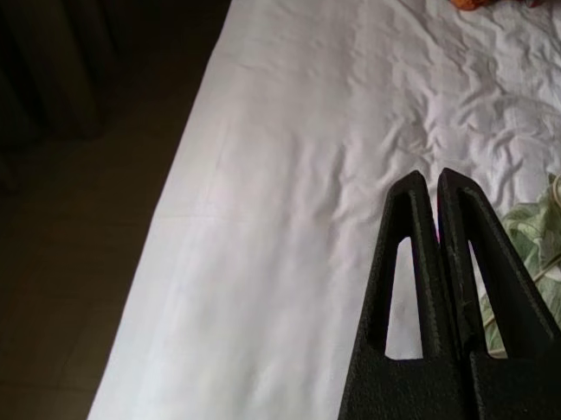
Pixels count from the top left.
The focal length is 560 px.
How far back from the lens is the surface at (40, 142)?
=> Approximately 162.7 cm
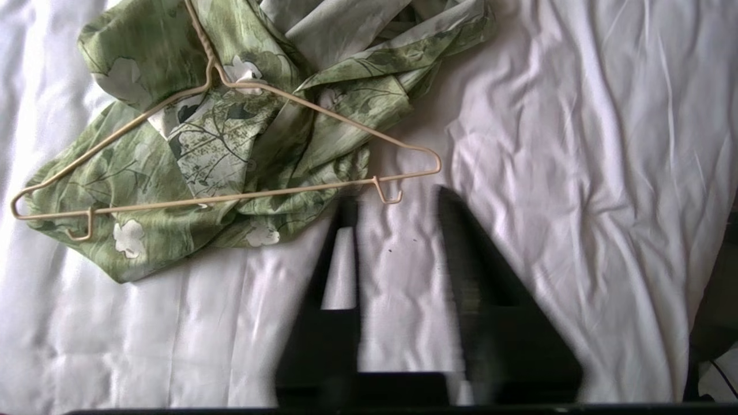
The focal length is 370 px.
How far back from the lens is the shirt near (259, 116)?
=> Approximately 32.5 cm
